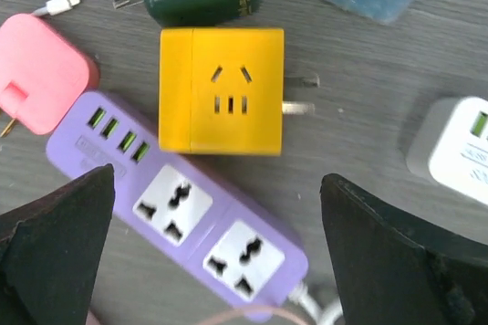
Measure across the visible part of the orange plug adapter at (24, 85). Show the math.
Actual size ≈ 5.9 cm
Opposite edges: (3, 112), (63, 38)
Apparent size = sqrt((63 - 3)^2 + (112 - 38)^2) = 95 px
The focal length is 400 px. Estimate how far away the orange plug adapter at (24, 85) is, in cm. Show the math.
Depth = focal length * actual size / apparent size = 400 * 5.9 / 95 = 24.8 cm
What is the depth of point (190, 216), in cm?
21.7
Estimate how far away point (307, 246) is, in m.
0.243
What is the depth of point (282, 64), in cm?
18.4
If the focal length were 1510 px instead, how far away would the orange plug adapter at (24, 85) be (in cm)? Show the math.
Depth = focal length * actual size / apparent size = 1510 * 5.9 / 95 = 93.8 cm
